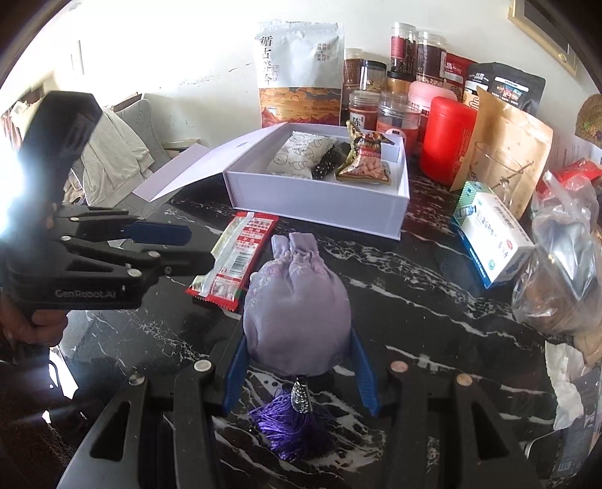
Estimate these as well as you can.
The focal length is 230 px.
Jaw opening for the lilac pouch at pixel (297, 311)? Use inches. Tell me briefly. About 2.0 inches, judging by the image.
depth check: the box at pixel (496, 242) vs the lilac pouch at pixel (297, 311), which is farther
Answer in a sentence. The box is deeper.
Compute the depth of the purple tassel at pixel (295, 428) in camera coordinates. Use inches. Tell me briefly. 4.2 inches, roughly.
